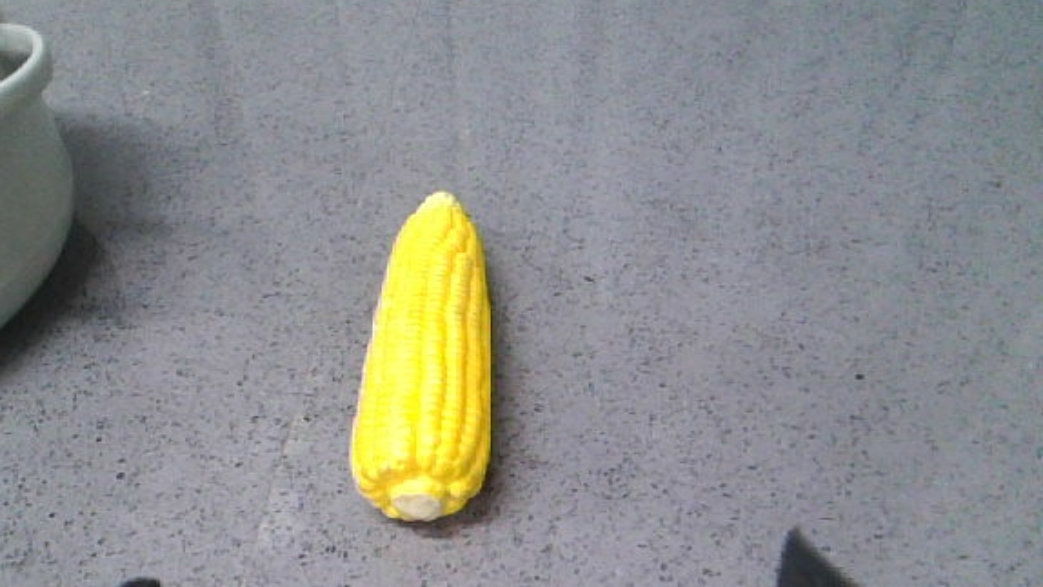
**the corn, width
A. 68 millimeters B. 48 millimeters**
B

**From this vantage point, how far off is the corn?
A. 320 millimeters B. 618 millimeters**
A

